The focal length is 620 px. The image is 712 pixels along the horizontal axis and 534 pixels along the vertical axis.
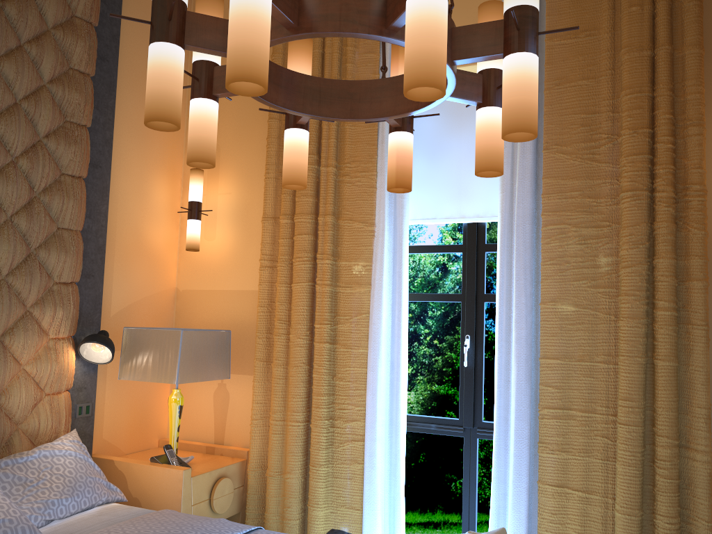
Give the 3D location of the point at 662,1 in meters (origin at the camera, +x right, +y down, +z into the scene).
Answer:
(1.49, -1.35, 2.99)

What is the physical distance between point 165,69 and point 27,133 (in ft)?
6.49

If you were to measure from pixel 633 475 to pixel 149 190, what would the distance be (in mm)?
3233

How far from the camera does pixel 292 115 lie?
83.9 inches

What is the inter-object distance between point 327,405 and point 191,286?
135 cm

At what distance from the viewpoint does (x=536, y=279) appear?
325cm

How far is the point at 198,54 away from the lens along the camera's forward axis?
1883mm

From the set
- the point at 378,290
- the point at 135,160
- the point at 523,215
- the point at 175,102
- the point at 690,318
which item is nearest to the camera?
the point at 175,102

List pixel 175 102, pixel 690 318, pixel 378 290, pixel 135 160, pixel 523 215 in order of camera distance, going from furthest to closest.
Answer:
pixel 135 160 → pixel 378 290 → pixel 523 215 → pixel 690 318 → pixel 175 102

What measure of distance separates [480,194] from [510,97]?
7.31 feet

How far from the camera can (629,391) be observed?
2.88 m

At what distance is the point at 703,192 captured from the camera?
2.85m

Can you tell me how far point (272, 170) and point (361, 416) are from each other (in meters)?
1.58

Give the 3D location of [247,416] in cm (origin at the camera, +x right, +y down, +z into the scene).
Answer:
(-69, 87, 394)

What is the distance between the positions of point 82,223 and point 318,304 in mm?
1387

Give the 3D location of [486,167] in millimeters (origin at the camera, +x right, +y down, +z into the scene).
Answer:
(390, -335, 1846)

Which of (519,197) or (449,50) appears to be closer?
(449,50)

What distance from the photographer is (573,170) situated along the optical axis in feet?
10.3

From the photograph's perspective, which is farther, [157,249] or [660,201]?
[157,249]

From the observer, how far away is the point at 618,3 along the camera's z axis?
3122 mm

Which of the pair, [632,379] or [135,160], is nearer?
[632,379]

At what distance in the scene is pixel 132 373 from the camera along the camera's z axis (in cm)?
345

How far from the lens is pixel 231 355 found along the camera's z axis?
13.2 ft
